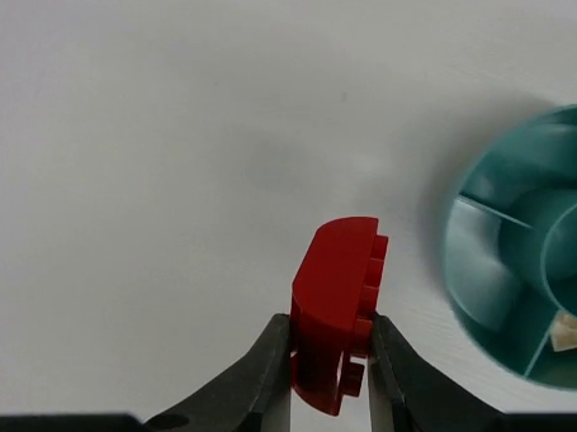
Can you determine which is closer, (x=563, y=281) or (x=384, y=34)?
(x=563, y=281)

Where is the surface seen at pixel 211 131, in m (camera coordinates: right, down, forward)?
(-0.054, -0.060, 0.367)

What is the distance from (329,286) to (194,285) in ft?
0.856

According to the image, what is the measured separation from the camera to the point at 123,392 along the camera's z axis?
1.308ft

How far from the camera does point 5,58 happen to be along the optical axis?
0.394 m

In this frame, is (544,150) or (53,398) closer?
(544,150)

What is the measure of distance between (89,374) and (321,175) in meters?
0.243

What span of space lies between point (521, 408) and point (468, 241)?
13.4cm

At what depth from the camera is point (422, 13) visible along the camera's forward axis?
33.2 cm

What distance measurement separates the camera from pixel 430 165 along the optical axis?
338 mm

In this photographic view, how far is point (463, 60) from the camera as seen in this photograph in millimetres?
329

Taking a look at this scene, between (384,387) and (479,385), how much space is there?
0.292m

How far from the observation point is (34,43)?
15.27 inches

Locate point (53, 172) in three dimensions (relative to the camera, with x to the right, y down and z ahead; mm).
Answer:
(-174, -31, 394)

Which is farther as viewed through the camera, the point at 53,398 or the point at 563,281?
the point at 53,398

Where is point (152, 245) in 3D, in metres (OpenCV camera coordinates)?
(-0.100, 0.022, 0.383)

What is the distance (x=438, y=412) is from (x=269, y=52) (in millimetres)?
318

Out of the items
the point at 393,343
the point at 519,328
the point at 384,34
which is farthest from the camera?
the point at 384,34

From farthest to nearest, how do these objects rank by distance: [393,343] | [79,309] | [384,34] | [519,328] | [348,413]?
[79,309] > [348,413] > [384,34] > [519,328] > [393,343]

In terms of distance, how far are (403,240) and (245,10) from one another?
192 mm

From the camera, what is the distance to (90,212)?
39.1cm

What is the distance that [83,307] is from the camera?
1.309 feet

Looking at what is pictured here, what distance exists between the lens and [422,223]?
0.342 metres
